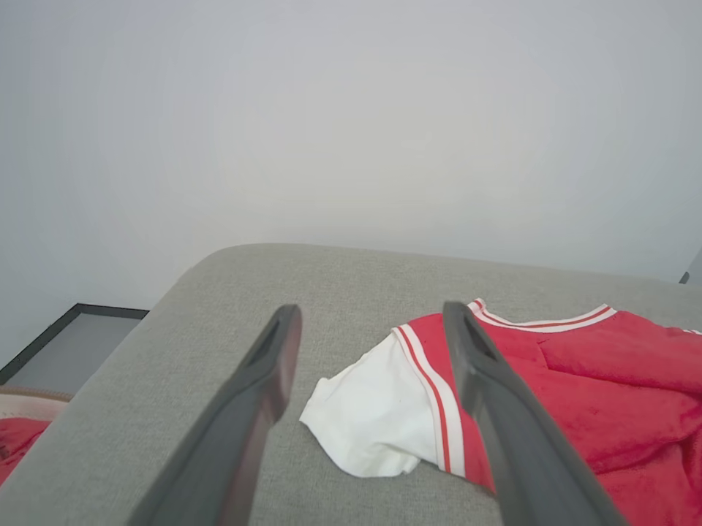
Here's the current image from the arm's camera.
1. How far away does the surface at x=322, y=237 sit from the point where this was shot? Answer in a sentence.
Measured from the camera, the surface at x=322, y=237 is 28.4 inches away.
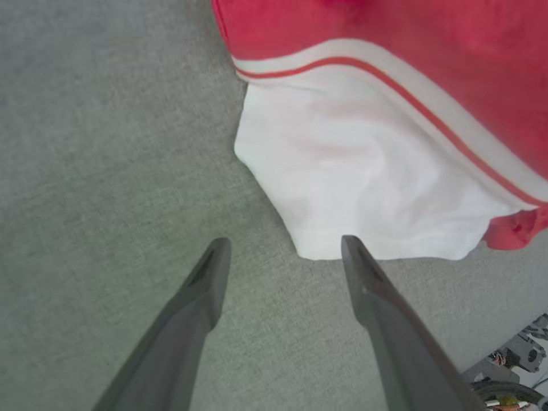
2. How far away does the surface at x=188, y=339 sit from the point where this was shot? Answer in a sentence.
Measured from the camera, the surface at x=188, y=339 is 2.7 inches away.
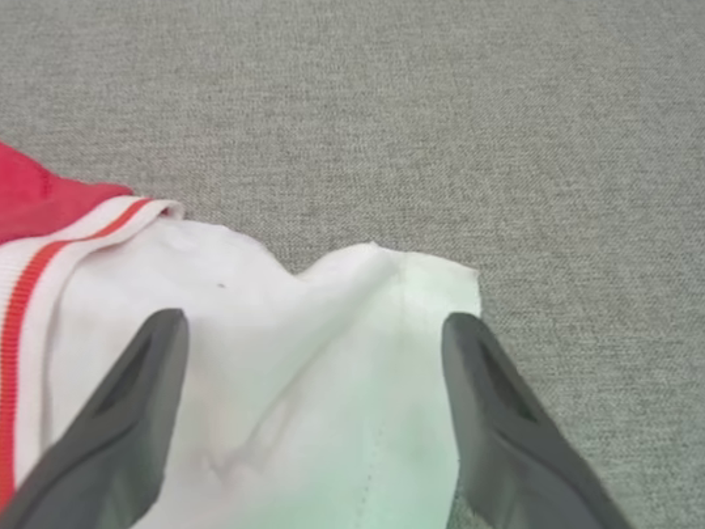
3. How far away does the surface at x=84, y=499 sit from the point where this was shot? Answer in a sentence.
Measured from the camera, the surface at x=84, y=499 is 2.9 inches away.
